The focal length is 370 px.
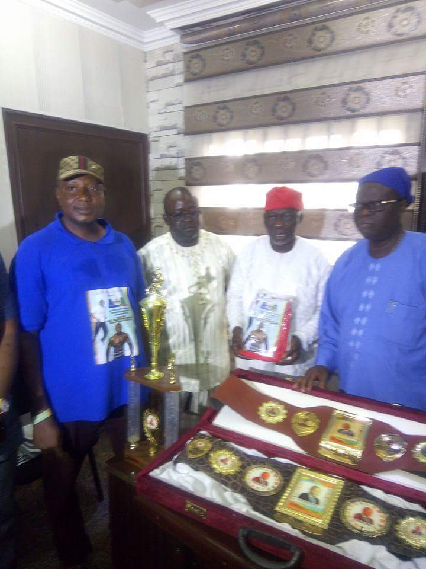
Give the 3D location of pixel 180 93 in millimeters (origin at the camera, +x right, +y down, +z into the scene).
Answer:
(-268, -1585, 3033)

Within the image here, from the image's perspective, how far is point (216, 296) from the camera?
7.17ft

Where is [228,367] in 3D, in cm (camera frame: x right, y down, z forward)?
(10, 52, 230)

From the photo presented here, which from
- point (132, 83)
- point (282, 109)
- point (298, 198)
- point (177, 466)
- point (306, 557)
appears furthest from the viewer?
point (132, 83)

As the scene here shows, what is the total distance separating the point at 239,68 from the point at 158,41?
2.91 ft

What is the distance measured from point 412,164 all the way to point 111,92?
2283 millimetres

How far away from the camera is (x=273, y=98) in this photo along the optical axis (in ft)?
8.29

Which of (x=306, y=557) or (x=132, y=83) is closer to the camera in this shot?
(x=306, y=557)

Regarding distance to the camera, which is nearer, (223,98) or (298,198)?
(298,198)

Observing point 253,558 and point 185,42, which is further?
point 185,42

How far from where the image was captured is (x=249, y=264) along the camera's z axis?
208 cm

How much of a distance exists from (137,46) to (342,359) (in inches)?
118

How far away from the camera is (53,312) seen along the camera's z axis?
4.90ft

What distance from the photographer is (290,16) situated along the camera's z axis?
2.37 metres

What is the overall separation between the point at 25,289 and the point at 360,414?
128 centimetres

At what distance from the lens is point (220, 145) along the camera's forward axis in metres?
2.84

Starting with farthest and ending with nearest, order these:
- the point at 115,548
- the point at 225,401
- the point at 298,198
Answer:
the point at 298,198 → the point at 115,548 → the point at 225,401

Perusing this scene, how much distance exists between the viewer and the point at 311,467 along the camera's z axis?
3.23 ft

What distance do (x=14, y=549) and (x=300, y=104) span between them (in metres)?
2.78

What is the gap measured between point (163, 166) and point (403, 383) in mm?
2620

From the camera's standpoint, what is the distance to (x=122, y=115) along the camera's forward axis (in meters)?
3.03

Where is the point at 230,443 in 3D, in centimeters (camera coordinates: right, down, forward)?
(5, 47, 109)

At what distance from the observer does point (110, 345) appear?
152 cm
